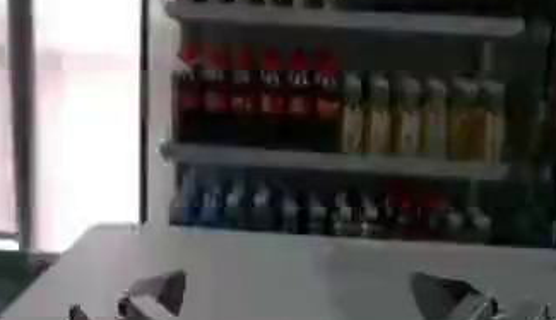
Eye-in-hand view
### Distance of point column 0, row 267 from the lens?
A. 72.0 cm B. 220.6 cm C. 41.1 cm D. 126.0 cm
B

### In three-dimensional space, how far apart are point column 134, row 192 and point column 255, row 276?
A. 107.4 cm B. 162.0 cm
B

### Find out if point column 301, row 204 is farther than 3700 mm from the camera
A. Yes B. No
B

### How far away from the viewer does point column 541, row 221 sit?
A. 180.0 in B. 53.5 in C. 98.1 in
B

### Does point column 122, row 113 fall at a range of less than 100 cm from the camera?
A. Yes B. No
B

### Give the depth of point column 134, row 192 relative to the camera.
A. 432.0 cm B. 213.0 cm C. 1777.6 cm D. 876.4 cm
B

